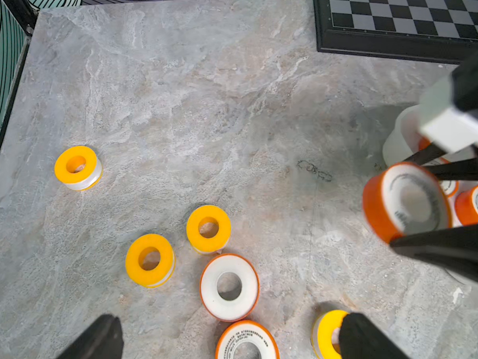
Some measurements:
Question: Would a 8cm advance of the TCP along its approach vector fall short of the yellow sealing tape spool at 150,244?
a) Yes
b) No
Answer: a)

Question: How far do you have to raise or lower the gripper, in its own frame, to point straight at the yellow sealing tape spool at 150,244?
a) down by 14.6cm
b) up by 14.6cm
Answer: a)

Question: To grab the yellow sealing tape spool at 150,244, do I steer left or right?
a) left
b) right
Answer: a)

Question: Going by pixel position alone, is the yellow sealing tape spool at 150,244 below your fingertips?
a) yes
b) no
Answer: b)

